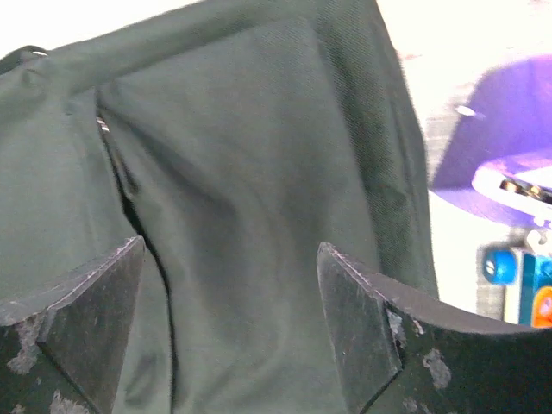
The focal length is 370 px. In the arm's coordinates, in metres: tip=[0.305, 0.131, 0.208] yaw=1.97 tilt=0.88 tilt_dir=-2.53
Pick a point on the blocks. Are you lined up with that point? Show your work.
Blocks: pixel (549, 280)
Spot straight below the gripper: (262, 233)
Offset right in the image ≈ 0.187 m
Offset up in the image ≈ -0.035 m
Image right, in the arm's axes = (cos(yaw), sin(yaw)) = (cos(1.97), sin(1.97)) = (-0.389, 0.921)
Image up, in the arm's axes = (-sin(yaw), cos(yaw)) = (-0.921, -0.389)
Move = offset right × image right + offset up × image up = 0.187 × (-0.389, 0.921) + (-0.035) × (-0.921, -0.389) = (-0.041, 0.186) m
New position = tip + move = (0.305, 0.131) + (-0.041, 0.186) = (0.264, 0.317) m
Distance to move = √((-0.041)² + 0.186²) = 0.190 m
Lined up (within 0.02 m)? 0.190 ≥ 0.02, so no
